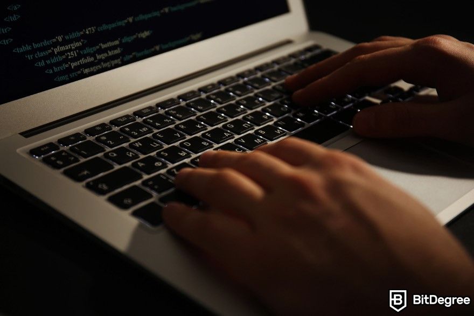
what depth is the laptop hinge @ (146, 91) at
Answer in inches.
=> Around 21 in.
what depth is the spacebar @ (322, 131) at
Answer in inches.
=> Around 20 in.
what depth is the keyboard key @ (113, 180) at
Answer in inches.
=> Around 18 in.
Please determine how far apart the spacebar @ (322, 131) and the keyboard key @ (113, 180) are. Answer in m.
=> Around 0.15 m.
